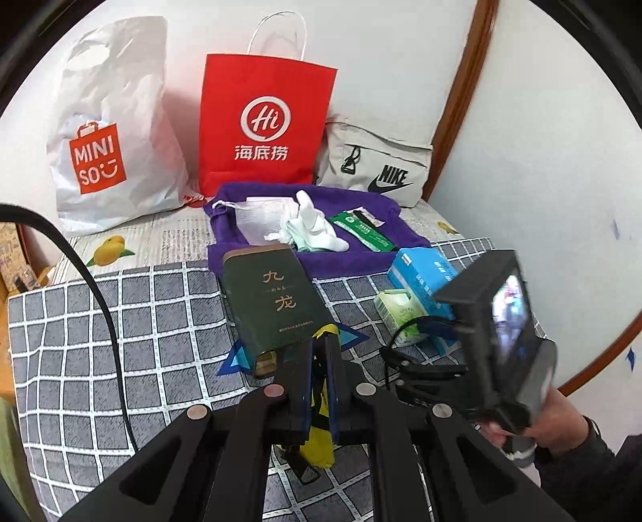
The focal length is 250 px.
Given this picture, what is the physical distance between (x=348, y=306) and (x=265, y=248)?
0.418 ft

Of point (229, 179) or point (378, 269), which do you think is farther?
point (229, 179)

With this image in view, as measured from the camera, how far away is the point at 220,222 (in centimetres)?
31.7

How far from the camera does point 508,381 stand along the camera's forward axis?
12.0 centimetres

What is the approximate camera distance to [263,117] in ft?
1.14

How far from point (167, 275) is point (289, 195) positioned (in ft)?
0.91

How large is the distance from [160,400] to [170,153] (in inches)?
13.57

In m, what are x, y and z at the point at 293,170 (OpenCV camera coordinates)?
(-0.045, -0.212, 0.445)

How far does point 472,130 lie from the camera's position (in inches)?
22.76

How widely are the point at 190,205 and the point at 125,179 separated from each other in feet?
0.49

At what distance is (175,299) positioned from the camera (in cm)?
24.5

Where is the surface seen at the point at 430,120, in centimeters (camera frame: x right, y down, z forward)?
(37.8, -52.7, 63.0)

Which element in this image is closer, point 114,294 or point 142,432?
point 142,432

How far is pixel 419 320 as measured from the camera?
268 millimetres

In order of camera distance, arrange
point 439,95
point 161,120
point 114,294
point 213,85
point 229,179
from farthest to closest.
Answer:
point 439,95
point 229,179
point 213,85
point 161,120
point 114,294

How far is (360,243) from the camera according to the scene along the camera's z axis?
41.1 centimetres

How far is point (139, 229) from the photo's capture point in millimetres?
320

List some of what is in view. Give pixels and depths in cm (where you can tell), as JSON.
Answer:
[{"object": "brown wooden strip", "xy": [462, 100], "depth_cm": 54.5}, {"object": "fruit-print sheet", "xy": [161, 237], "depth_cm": 31.9}, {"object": "grey checked cover", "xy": [124, 340], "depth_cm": 19.8}, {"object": "beige Nike bag", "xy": [377, 169], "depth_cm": 49.2}, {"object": "bed", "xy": [80, 321]}, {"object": "white Miniso bag", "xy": [112, 133]}]
